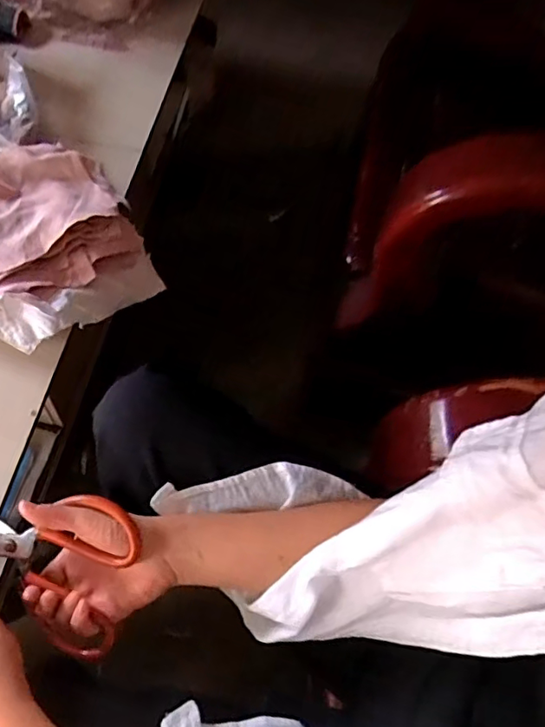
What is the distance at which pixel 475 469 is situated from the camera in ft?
1.053

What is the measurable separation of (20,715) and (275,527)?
23.8 centimetres

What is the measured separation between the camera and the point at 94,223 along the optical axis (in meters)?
0.582

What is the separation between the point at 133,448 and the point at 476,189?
0.420 m

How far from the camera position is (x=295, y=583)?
1.361 ft

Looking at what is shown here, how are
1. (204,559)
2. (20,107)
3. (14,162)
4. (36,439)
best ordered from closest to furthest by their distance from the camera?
(204,559), (14,162), (20,107), (36,439)

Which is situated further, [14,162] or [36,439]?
[36,439]

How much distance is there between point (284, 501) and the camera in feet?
1.555

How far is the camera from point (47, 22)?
0.776 meters

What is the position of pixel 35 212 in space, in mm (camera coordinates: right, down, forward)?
(-264, -163, 568)

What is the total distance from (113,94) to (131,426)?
0.600m

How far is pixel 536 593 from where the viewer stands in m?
0.310

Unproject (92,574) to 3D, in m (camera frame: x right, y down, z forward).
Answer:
(-0.159, 0.186, 0.436)

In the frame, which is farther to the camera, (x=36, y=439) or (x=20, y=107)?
(x=36, y=439)

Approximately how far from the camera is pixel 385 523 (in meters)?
0.365

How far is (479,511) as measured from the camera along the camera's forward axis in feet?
1.067

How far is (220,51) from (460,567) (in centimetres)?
135.6

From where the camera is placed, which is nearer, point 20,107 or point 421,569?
point 421,569

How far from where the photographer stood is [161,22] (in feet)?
2.765

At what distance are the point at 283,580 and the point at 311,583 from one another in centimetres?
3.0

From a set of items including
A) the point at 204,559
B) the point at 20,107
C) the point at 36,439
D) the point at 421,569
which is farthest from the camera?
the point at 36,439

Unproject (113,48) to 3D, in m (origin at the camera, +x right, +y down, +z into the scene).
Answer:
(-0.242, -0.454, 0.797)

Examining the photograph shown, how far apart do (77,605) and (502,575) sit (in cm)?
30.3
